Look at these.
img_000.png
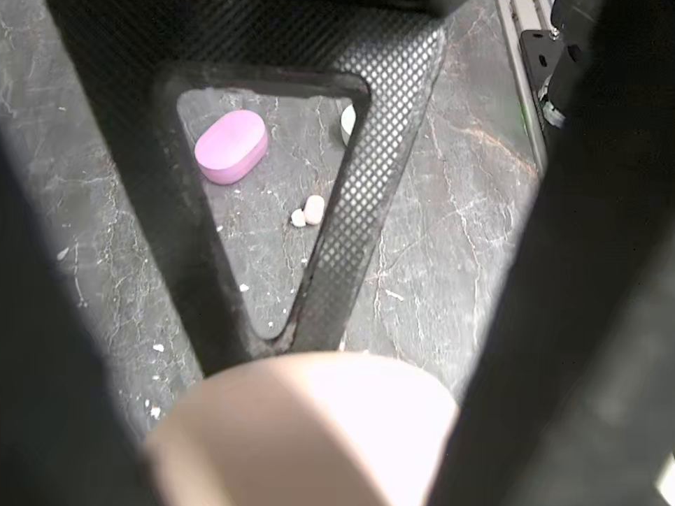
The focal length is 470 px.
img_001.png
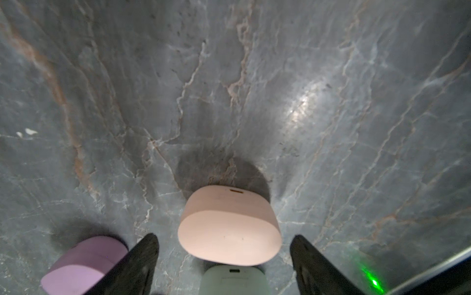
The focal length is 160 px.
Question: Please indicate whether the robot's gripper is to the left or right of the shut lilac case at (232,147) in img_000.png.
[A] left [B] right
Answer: B

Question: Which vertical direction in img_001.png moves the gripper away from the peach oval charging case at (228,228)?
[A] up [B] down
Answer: B

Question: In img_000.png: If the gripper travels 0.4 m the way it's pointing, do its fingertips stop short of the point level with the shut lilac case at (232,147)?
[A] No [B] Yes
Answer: A

